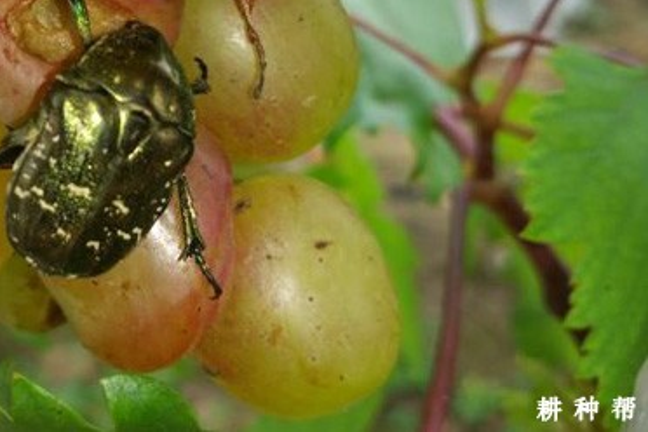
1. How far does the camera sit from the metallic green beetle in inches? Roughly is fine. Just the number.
6
